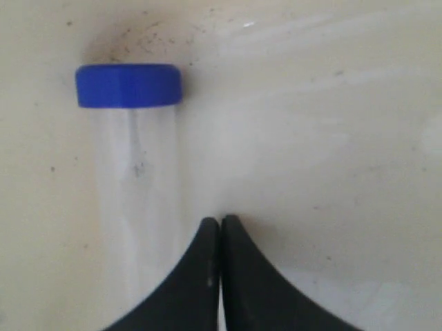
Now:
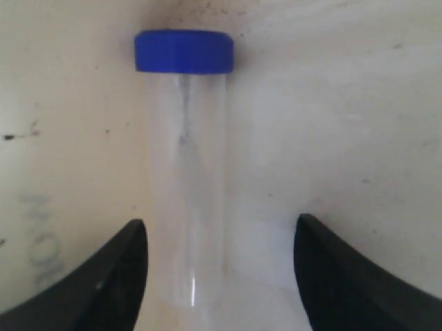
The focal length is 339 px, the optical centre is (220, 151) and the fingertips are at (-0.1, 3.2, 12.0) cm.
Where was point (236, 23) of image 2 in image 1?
[185, 52]
